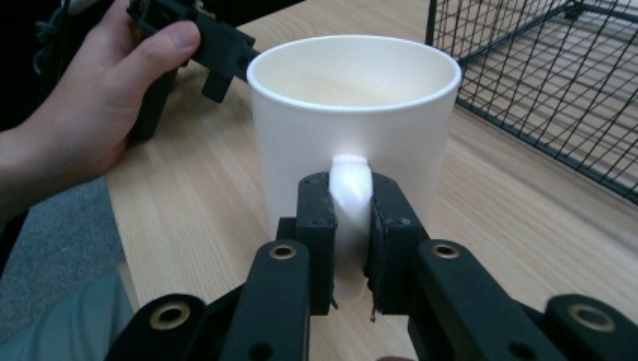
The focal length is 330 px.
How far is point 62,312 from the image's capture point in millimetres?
267

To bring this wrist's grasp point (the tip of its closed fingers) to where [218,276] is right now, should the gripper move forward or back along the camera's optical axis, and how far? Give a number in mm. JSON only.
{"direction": "forward", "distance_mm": 75}

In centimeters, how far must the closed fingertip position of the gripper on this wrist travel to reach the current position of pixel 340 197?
3.1

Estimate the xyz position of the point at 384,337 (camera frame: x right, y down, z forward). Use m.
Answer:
(0.031, 0.075, 0.155)

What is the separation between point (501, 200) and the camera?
0.195 meters

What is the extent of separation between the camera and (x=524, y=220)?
185 mm

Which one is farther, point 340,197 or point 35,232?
point 35,232

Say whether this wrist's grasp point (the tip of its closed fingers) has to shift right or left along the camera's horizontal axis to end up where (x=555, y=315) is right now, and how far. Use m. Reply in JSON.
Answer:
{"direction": "right", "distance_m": 0.030}

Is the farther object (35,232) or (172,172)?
(35,232)

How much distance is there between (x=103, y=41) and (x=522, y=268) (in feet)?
0.973

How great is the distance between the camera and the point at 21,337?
0.259 meters

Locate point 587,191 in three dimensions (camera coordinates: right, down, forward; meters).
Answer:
(0.159, 0.007, 0.192)

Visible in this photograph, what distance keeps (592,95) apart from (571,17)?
130 millimetres

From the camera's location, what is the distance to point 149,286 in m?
0.188

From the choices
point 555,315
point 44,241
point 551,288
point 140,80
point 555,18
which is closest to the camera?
point 555,315

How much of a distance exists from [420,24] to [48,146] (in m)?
0.348

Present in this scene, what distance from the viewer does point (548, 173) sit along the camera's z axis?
20.4cm

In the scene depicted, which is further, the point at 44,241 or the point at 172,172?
the point at 44,241

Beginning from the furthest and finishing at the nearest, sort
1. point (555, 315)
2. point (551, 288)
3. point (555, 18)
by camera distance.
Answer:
1. point (555, 18)
2. point (551, 288)
3. point (555, 315)

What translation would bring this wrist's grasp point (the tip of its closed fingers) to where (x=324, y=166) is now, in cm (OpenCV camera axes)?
(-0.7, -1.1, -1.5)

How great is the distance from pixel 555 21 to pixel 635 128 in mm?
159

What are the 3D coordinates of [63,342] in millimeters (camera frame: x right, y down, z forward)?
(-196, 125, 250)

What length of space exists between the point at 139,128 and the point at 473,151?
0.258 metres

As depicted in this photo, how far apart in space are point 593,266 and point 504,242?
1.60 inches

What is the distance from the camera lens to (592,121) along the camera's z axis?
22.6cm

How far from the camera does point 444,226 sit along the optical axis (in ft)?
0.621

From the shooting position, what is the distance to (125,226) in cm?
22.1
